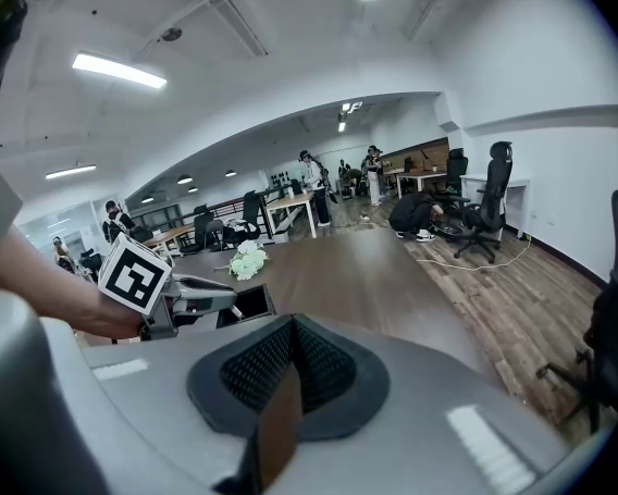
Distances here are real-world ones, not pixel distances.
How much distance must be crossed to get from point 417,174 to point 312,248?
358.1 cm

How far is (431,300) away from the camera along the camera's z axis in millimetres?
321

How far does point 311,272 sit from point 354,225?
108.32 inches

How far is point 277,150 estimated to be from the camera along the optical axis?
4845mm

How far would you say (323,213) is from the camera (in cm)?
335.3

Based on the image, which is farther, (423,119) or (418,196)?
(423,119)

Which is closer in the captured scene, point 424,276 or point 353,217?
point 424,276

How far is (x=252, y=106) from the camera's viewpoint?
6.702ft

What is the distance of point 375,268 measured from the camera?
48.6 centimetres

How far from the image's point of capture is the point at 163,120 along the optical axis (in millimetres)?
2110

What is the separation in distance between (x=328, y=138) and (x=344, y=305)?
6.155 m

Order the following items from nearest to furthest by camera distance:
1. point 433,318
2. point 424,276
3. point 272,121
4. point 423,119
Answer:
point 433,318, point 424,276, point 272,121, point 423,119

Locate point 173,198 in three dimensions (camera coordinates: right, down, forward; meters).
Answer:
(-4.827, -1.697, 4.631)

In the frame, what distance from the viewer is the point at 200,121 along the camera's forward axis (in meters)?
2.162

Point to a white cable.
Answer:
(473, 269)

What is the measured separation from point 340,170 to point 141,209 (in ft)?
24.228

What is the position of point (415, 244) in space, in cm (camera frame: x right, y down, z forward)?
(138.4, -2.5, 199.0)

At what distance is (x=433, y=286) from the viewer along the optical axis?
0.355 meters
